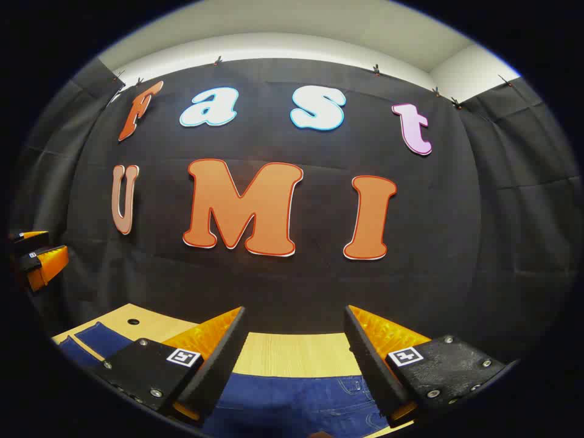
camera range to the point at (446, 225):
63.1 centimetres
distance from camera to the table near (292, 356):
49.1 centimetres
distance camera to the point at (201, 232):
55.7 centimetres
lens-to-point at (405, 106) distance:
61.4 centimetres
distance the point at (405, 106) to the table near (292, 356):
120.1 centimetres
